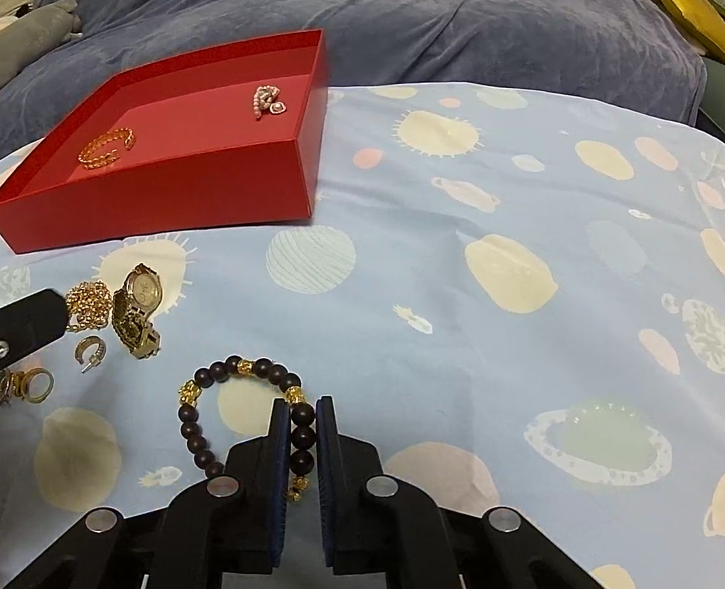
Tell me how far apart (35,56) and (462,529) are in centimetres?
141.6

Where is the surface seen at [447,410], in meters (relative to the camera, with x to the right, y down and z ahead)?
(0.034, 0.044, 0.148)

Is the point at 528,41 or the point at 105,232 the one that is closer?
the point at 105,232

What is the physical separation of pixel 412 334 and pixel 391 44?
2.246 ft

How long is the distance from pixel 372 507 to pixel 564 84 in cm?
87.1

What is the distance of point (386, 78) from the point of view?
2.246ft

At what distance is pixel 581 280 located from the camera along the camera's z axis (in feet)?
0.607

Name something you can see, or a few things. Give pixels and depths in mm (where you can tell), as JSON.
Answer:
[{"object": "dark bead bracelet", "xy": [231, 368]}, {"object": "blue planet-print cloth", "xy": [528, 275], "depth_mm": 186}]

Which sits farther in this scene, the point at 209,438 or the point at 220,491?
the point at 209,438

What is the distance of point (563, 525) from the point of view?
0.115 metres

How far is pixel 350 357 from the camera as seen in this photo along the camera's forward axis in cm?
16.4

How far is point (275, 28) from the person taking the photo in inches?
24.93

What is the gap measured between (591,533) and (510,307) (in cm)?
10.5

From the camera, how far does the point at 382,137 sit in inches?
10.71

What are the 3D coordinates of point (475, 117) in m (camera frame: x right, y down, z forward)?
(0.096, -0.143, 0.295)

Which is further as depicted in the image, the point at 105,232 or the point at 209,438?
the point at 105,232

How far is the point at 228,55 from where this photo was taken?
0.333m

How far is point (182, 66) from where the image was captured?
13.19 inches
